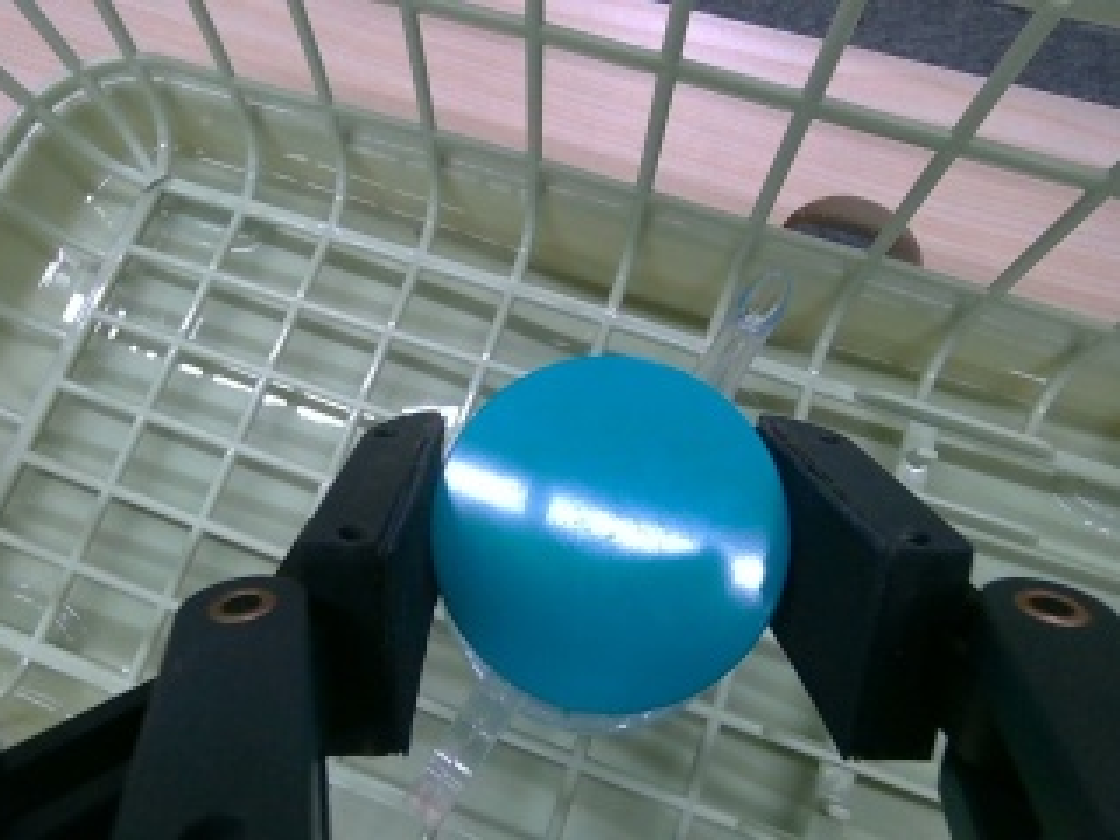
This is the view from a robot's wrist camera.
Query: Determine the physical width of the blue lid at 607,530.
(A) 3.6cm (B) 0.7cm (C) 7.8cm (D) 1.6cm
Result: A
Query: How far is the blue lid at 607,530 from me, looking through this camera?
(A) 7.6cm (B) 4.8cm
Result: A
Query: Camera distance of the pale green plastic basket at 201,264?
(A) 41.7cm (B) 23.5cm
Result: B
